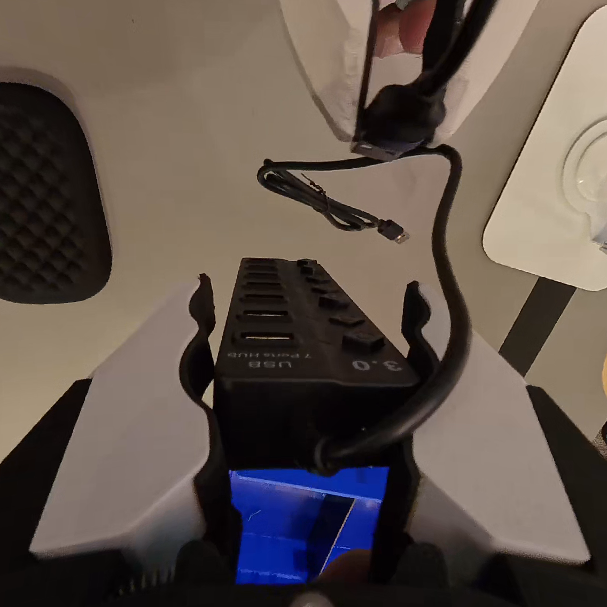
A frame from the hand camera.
Give me the depth of the surface at (526,421). Report lengths in cm. A rough figure will do. Digits only. Answer: 8
Pick the nearer of the surface at (449,107) and the surface at (256,547). Answer: surface at (449,107)
How far back from the lens is the surface at (539,87) in cm? A rough figure will do. Digits only. Answer: 39
How far back from the lens is the surface at (598,290) in cm? A rough figure will do. Digits only. Answer: 46
